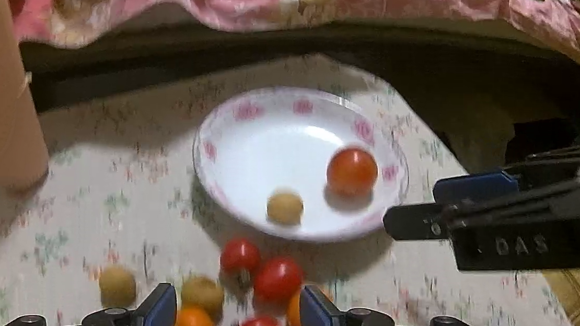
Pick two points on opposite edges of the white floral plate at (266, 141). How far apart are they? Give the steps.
True size: about 17.9 cm
Edges: (193, 142), (407, 185)
Size in the image = sqrt((407 - 193)^2 + (185 - 142)^2) = 218 px
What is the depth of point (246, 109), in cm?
36.3
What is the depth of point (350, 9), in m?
0.386
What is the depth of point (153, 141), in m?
0.367
